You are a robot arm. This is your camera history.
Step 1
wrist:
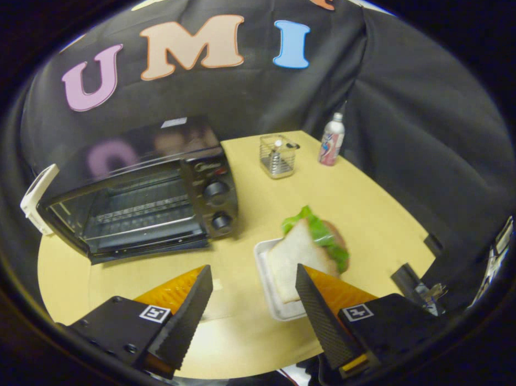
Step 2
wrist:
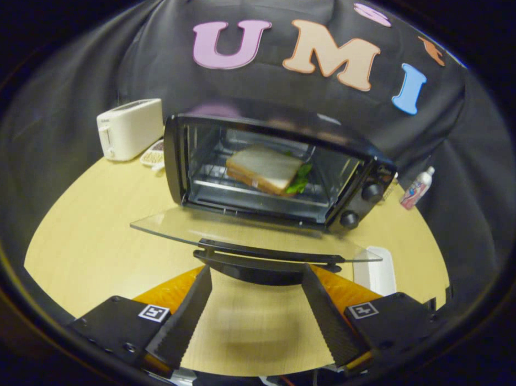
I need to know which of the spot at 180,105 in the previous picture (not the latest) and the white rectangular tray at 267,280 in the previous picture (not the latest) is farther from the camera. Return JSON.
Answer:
{"result": "spot at 180,105 in the previous picture (not the latest)"}
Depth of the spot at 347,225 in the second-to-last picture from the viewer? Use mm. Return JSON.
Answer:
{"result_mm": 374}
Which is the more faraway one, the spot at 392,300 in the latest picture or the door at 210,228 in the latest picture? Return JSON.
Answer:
{"result": "door at 210,228 in the latest picture"}
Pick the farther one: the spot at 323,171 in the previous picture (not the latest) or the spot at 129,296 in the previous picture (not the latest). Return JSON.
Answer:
{"result": "spot at 323,171 in the previous picture (not the latest)"}
